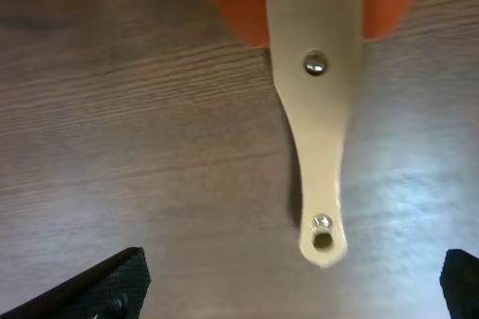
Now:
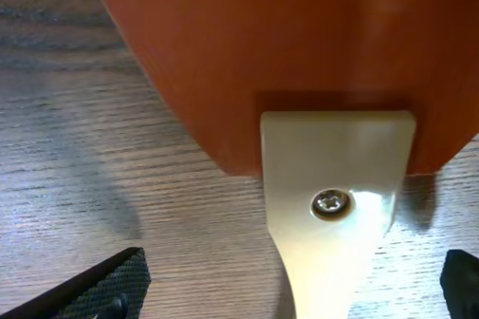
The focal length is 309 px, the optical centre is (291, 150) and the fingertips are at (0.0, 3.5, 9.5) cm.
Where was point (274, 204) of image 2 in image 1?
[278, 64]
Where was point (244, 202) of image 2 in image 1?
[261, 88]
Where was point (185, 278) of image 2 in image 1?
[221, 160]
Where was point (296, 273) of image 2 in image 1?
[298, 122]
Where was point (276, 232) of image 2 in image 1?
[280, 86]
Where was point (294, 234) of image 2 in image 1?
[293, 88]
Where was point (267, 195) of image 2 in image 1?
[273, 56]
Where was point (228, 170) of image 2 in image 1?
[247, 40]
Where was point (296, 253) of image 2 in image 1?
[296, 103]
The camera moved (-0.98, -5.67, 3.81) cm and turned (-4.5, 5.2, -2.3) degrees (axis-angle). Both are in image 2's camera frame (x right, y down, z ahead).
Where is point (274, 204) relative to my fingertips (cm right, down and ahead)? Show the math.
Match in image 1: (278, 64)
Lens distortion: small
Without the rotation = (278, 64) rotated by (4.5, -5.2, 2.3) degrees = (253, 35)
Shift in y = 35 − 204 = -169 px
Pixels from centre = 35 − 150 = -115 px
Depth = (focal length × move down − pixels from centre × move ahead) ÷ shift = (309 × (-5.67) − (-115) × 3.81) ÷ (-169) = (-1752.03 − (-438.15)) ÷ (-169) = -1313.88 ÷ (-169) = 7.8 cm
Right of the camera = (x − centre x) × depth ÷ focal length = (274 − 291) × 7.8 ÷ 309 = -0.4 cm
Down from the camera = (y − centre y) × depth ÷ focal length = (204 − 150) × 7.8 ÷ 309 = 1.4 cm
From the fingertips = (right, down, depth) − fingertips = (-0.4, 1.4, 7.8) − (0.0, 3.5, 9.5) = (-0.4, -2.1, -1.7) cm
Between the fingers? no
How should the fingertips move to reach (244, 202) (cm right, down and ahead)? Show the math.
Match in image 1: (261, 88)
Lens distortion: small
Without the rotation = (261, 88) rotated by (4.5, -5.2, 2.3) degrees = (235, 60)
Shift in y = 60 − 202 = -142 px
Pixels from centre = 60 − 150 = -90 px
Depth = (focal length × move down − pixels from centre × move ahead) ÷ shift = (309 × (-5.67) − (-90) × 3.81) ÷ (-142) = (-1752.03 − (-342.9)) ÷ (-142) = -1409.13 ÷ (-142) = 9.9 cm
Right of the camera = (x − centre x) × depth ÷ focal length = (244 − 291) × 9.9 ÷ 309 = -1.5 cm
Down from the camera = (y − centre y) × depth ÷ focal length = (202 − 150) × 9.9 ÷ 309 = 1.7 cm
From the fingertips = (right, down, depth) − fingertips = (-1.5, 1.7, 9.9) − (0.0, 3.5, 9.5) = (-1.5, -1.8, 0.4) cm
Between the fingers? maybe
